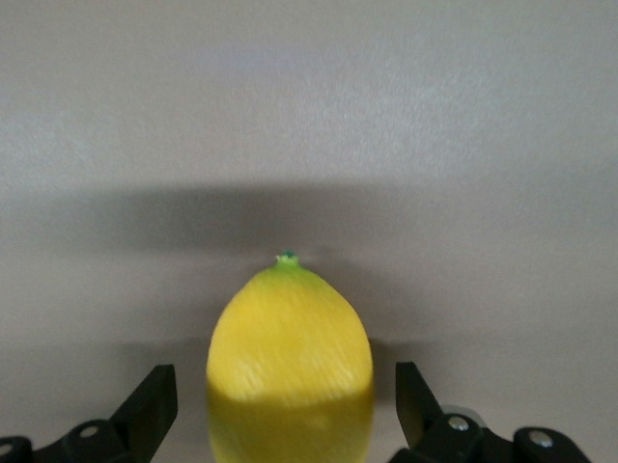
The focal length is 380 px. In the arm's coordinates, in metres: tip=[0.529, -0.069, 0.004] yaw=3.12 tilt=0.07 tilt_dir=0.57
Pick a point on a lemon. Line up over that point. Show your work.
Lemon: pixel (291, 367)
Spot straight below the gripper: (286, 368)
Error right in the image ≈ 0.007 m
Error up in the image ≈ 0.023 m
Image right, in the arm's axes = (cos(yaw), sin(yaw)) = (cos(3.12), sin(3.12)) = (-1.000, 0.022)
Image up, in the arm's axes = (-sin(yaw), cos(yaw)) = (-0.022, -1.000)
Move = error right · image right + error up · image up = 0.007 · (-1.000, 0.022) + 0.023 · (-0.022, -1.000) = (-0.008, -0.023) m
Target = tip + move = (0.529, -0.069) + (-0.008, -0.023) = (0.521, -0.092) m
Distance to move = √((-0.008)² + (-0.023)²) = 0.024 m
Lined up before moving (within 0.02 m)? 0.024 ≥ 0.02, so no
